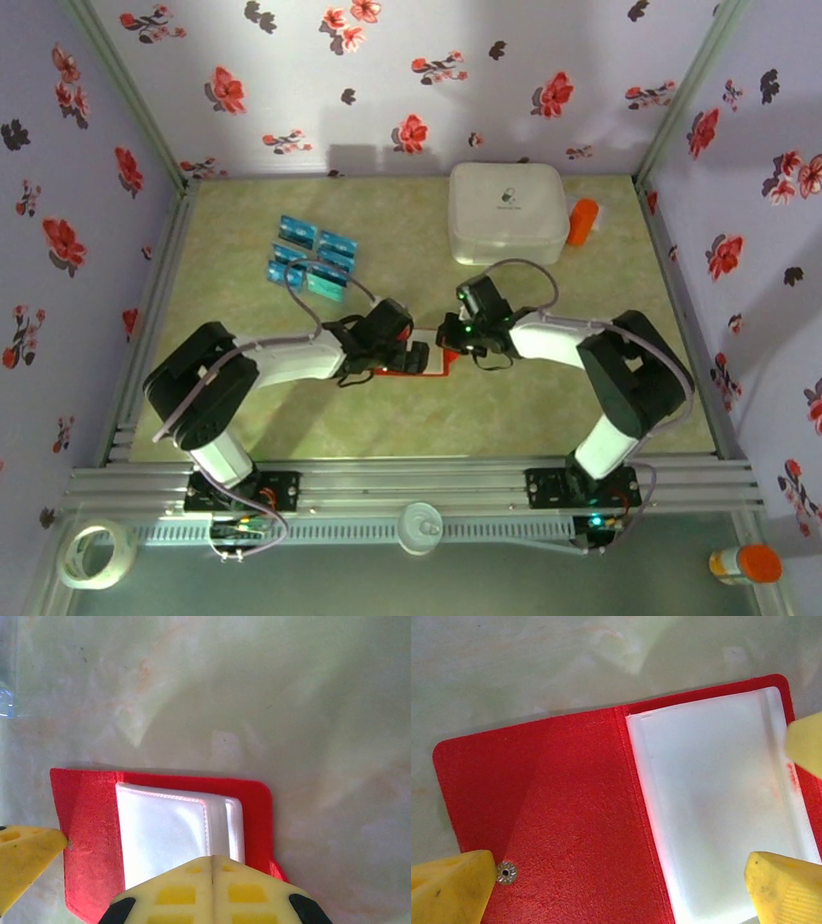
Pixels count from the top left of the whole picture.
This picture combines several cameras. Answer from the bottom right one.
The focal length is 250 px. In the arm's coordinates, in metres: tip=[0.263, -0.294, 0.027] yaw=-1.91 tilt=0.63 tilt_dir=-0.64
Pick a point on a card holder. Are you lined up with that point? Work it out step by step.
Card holder: at (571, 809)
Where the gripper would land if lowered vertically: (613, 842)
Offset right in the picture ≈ -0.018 m
Offset up in the picture ≈ 0.014 m
Picture right, in the arm's axes = (cos(yaw), sin(yaw)) = (cos(-1.91), sin(-1.91)) = (-0.333, -0.943)
Picture up, in the arm's axes = (-sin(yaw), cos(yaw)) = (0.943, -0.333)
Move = offset right · picture right + offset up · picture up = -0.018 · (-0.333, -0.943) + 0.014 · (0.943, -0.333) = (0.019, 0.012) m
Goal = tip + move = (0.263, -0.294) + (0.019, 0.012) = (0.282, -0.282) m
Length of the move = √(0.019² + 0.012²) = 0.022 m
Lined up (within 0.02 m)? 0.022 ≥ 0.02, so no
